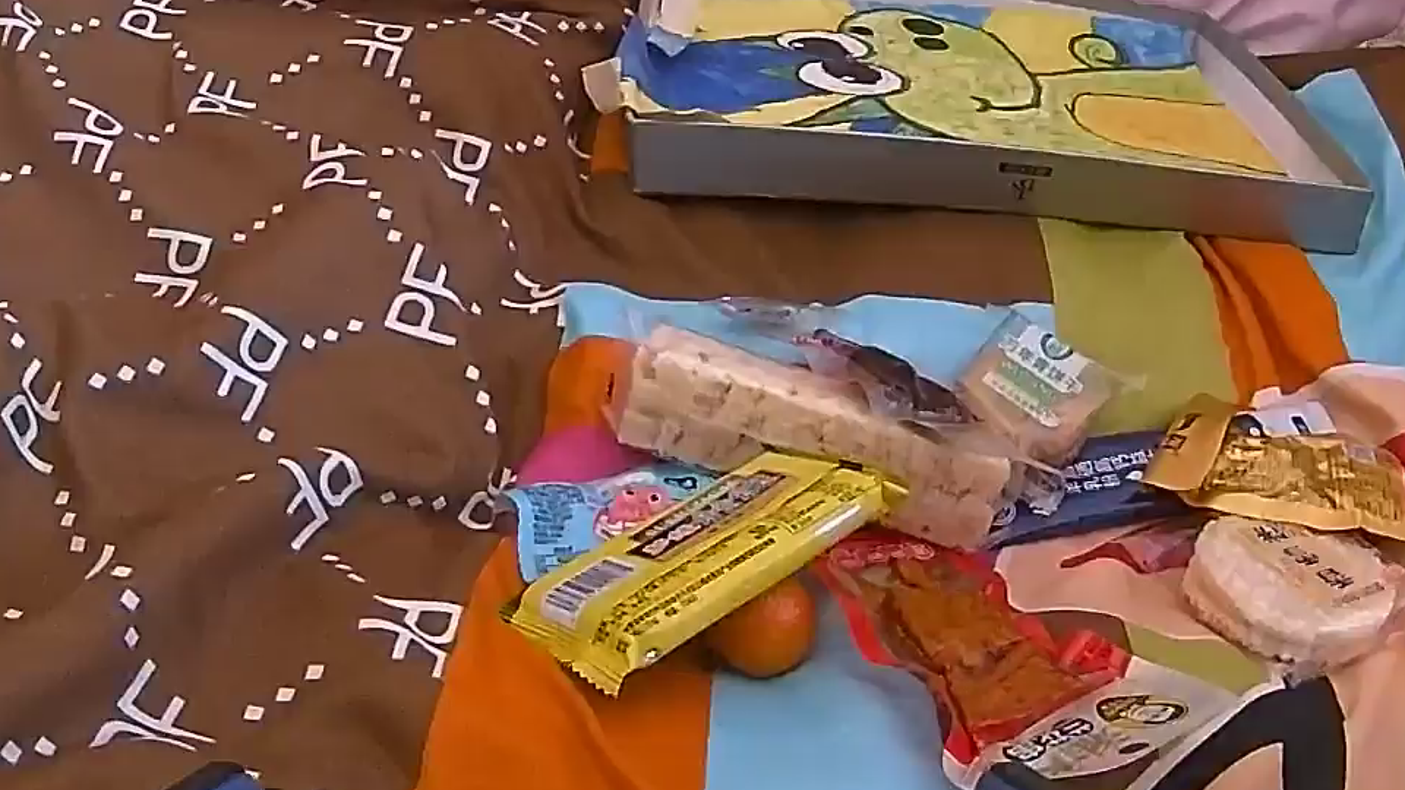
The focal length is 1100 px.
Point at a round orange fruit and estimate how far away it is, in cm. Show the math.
Location: (770, 632)
Edges: (723, 667), (815, 605)
Size in the image = sqrt((815 - 723)**2 + (667 - 605)**2) = 111 px
Actual size ~ 3.0 cm
Distance from the camera = focal length * actual size / size in the image = 1100 * 3.0 / 111 = 29.7 cm
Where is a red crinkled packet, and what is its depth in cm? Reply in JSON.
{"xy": [972, 656], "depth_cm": 28.2}
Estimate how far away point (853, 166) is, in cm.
43.0
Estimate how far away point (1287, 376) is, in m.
0.390
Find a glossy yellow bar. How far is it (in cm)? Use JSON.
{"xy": [698, 561], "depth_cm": 28.2}
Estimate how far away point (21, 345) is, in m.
0.301
